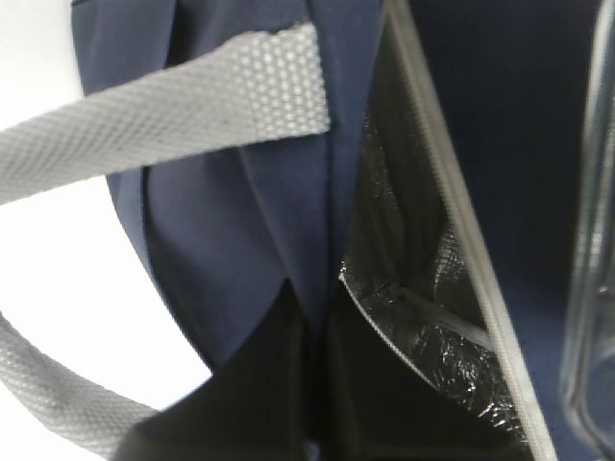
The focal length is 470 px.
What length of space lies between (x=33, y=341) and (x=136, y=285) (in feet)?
0.21

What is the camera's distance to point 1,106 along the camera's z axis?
0.25 m

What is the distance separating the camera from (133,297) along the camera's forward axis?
11.24 inches

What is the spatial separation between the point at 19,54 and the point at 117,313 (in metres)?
0.15

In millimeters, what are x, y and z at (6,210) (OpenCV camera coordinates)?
(-163, -2, 259)

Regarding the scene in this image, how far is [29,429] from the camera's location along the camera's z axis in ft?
0.92

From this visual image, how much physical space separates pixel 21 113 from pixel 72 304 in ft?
0.36

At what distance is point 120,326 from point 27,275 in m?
0.06

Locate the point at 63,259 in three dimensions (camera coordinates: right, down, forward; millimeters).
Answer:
(-139, 26, 271)

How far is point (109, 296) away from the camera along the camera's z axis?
28.1 centimetres

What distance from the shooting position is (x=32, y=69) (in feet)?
0.83

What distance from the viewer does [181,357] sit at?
300mm

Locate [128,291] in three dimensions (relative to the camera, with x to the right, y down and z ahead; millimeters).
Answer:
(-107, 46, 284)

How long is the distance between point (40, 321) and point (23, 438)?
7.2cm

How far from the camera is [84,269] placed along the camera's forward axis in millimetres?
275

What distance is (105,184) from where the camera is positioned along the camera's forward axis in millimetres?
272

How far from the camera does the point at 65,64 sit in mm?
257
